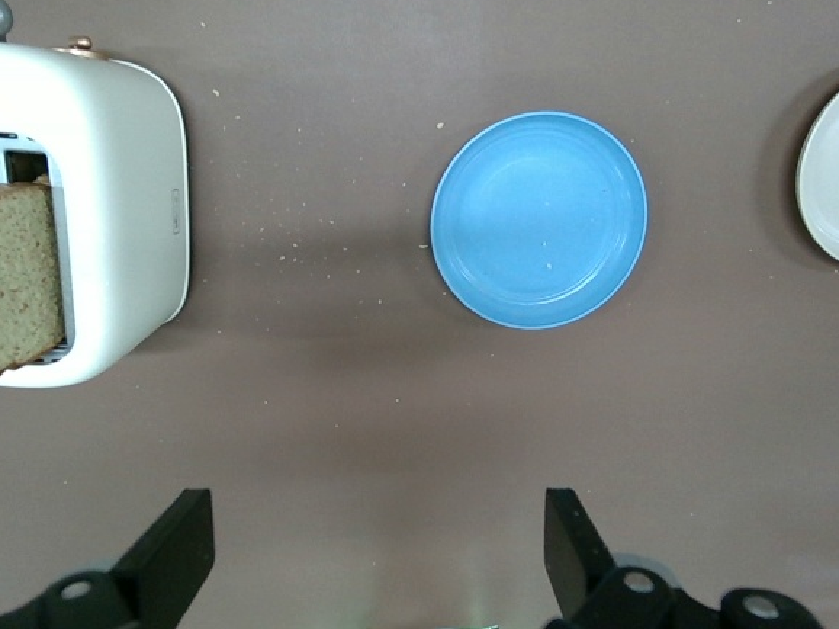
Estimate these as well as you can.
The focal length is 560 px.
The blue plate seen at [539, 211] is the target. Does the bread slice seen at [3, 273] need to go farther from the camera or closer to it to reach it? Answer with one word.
farther
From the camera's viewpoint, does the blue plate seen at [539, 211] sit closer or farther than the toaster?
farther
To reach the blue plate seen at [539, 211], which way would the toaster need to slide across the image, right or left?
right
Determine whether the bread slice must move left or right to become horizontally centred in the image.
right
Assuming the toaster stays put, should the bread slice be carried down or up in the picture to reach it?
up
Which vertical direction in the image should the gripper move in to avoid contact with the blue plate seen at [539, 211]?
down
